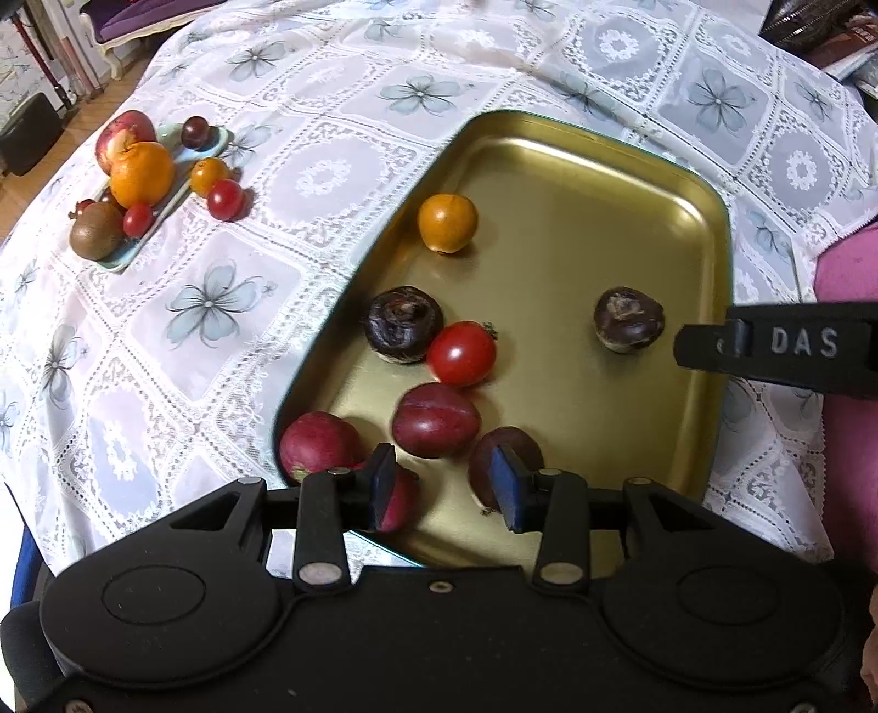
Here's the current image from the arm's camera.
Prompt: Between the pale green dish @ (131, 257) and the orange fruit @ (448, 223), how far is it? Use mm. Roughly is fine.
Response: approx 286 millimeters

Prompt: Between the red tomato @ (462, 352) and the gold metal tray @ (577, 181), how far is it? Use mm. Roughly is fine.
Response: approx 181 millimeters

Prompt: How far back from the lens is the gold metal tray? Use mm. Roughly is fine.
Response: 283 millimeters or so.

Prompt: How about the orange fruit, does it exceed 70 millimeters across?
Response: No.

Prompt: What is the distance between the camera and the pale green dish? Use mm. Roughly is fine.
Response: The depth is 280 millimeters.

